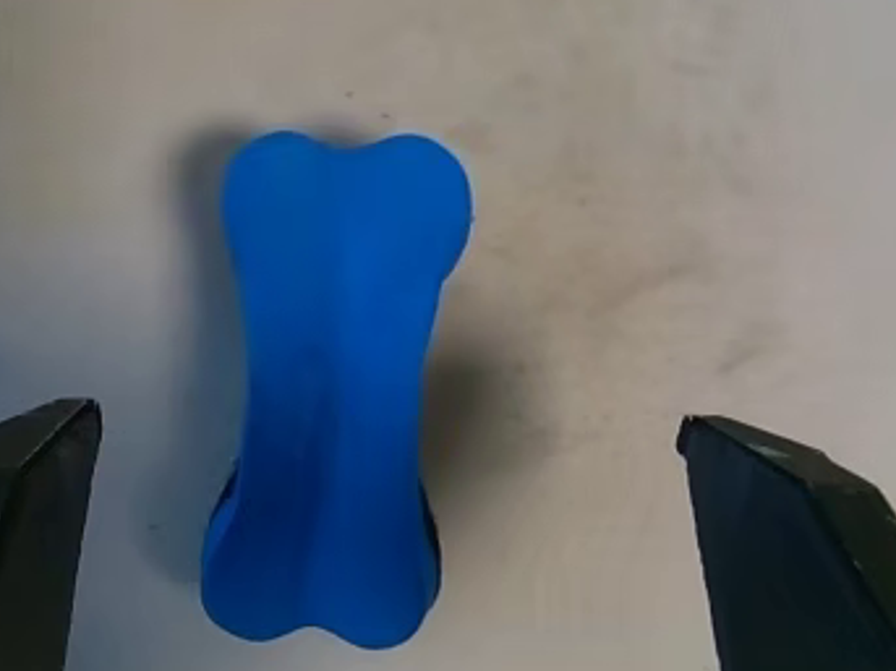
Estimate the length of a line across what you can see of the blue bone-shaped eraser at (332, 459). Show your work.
Real size ≈ 6.9 cm
Endpoints: (324, 630), (349, 145)
Size in pixels = √((349 - 324)² + (630 - 145)²) = 486 px
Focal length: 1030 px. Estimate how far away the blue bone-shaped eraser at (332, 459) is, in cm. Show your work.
Depth = focal length × real size / size in pixels = 1030 × 6.9 / 486 = 14.6 cm
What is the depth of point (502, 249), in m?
0.16
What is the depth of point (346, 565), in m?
0.15
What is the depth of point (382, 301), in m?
0.14
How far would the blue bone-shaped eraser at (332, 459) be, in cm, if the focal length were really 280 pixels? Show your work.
Depth = focal length × real size / size in pixels = 280 × 6.9 / 486 = 4.0 cm
